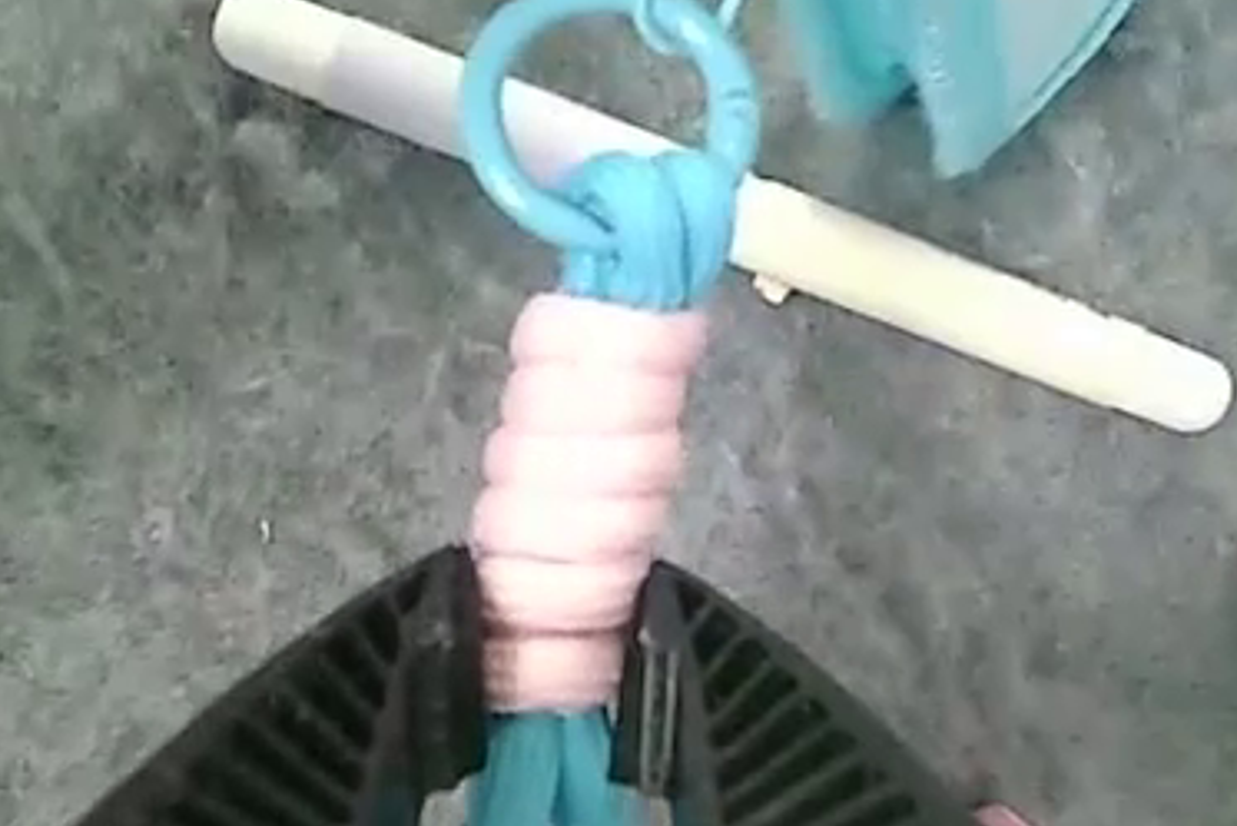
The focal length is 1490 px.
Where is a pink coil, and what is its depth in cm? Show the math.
Pixel: (582, 456)
Edges: (537, 709), (611, 307)
Span in the image = sqrt((611 - 537)^2 + (709 - 307)^2) = 409 px
Physical span: about 3.5 cm
Depth = focal length * physical span / span in the image = 1490 * 3.5 / 409 = 12.8 cm
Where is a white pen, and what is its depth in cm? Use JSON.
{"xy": [369, 74], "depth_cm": 18.9}
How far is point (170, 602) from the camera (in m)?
0.193
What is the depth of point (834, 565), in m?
0.205
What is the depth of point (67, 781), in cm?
19.1
